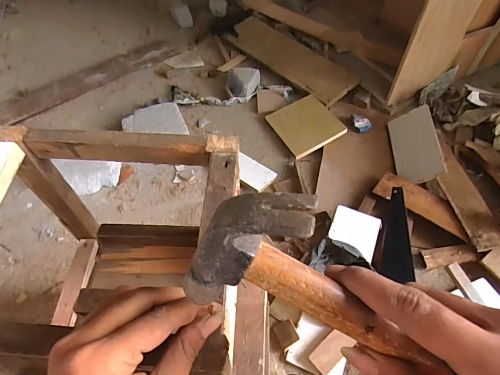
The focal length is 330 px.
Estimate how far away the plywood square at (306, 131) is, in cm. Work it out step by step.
Edges: (265, 117), (347, 130)
Actual size: about 29.1 cm
Apparent size = sqrt((347 - 265)^2 + (130 - 117)^2) = 83 px
Distance from the camera = focal length * actual size / apparent size = 330 * 29.1 / 83 = 115.7 cm
